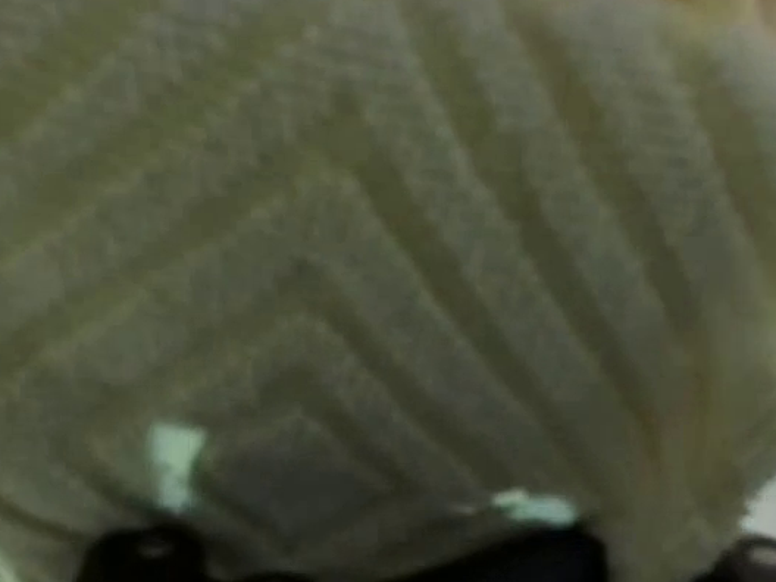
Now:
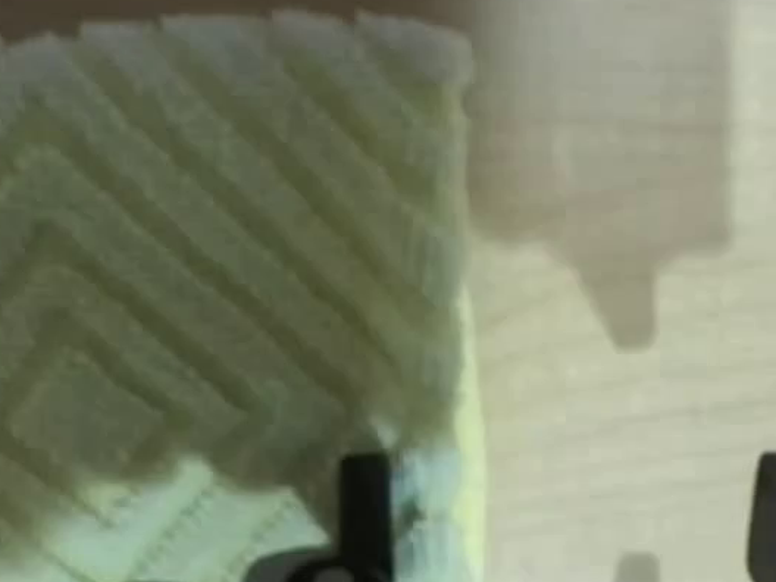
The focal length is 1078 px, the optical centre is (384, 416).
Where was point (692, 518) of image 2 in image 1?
out of view
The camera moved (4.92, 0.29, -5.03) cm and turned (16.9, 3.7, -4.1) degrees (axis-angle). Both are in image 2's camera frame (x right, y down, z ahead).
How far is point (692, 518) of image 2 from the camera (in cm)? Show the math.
Same point in image 1: out of view, so can't triangulate
Estimated depth ≈ 21.8 cm
